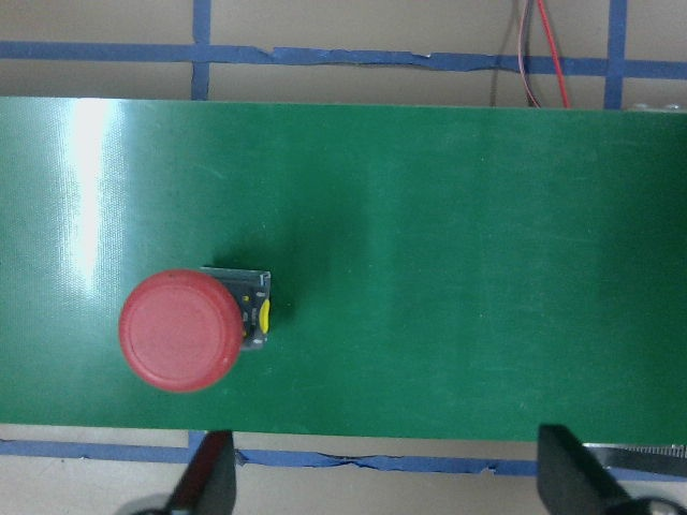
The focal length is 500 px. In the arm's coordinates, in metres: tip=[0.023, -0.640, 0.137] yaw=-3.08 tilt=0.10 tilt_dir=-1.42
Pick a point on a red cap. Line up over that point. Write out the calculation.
Red cap: pixel (179, 321)
Where the gripper would land: (373, 383)
Offset right in the picture ≈ -0.063 m
Offset up in the picture ≈ 0.039 m
Picture right, in the arm's axes = (cos(yaw), sin(yaw)) = (cos(-3.08), sin(-3.08)) = (-0.998, -0.062)
Picture up, in the arm's axes = (-sin(yaw), cos(yaw)) = (0.062, -0.998)
Move = offset right * picture right + offset up * picture up = -0.063 * (-0.998, -0.062) + 0.039 * (0.062, -0.998) = (0.065, -0.035) m
Goal = tip + move = (0.023, -0.640) + (0.065, -0.035) = (0.088, -0.675) m
Distance to move = sqrt(0.065^2 + (-0.035)^2) = 0.074 m
Already lined up (within 0.02 m)? 0.074 >= 0.02, so no
